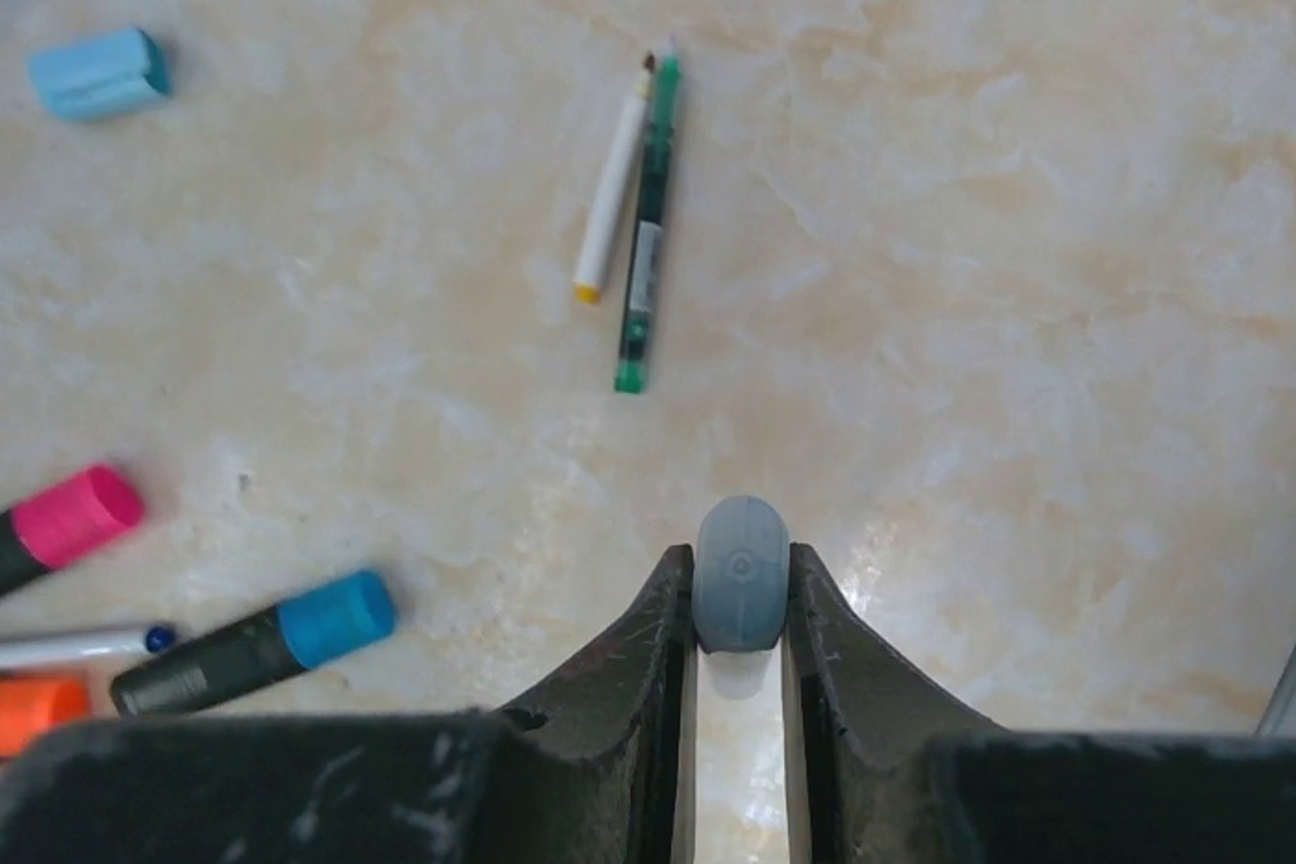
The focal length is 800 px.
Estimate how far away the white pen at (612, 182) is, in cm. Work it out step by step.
Real span ~ 8.9 cm
Edge pixels: (582, 301), (646, 56)
Apparent span = sqrt((646 - 582)**2 + (301 - 56)**2) = 253 px
Depth = focal length * real span / apparent span = 800 * 8.9 / 253 = 28.1 cm
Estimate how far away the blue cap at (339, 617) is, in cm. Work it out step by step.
Real span ~ 3.8 cm
Edge pixels: (284, 640), (389, 598)
Apparent span = sqrt((389 - 284)**2 + (640 - 598)**2) = 113 px
Depth = focal length * real span / apparent span = 800 * 3.8 / 113 = 26.9 cm
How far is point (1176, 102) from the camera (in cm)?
27.6
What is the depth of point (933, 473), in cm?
28.6
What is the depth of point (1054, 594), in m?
0.29
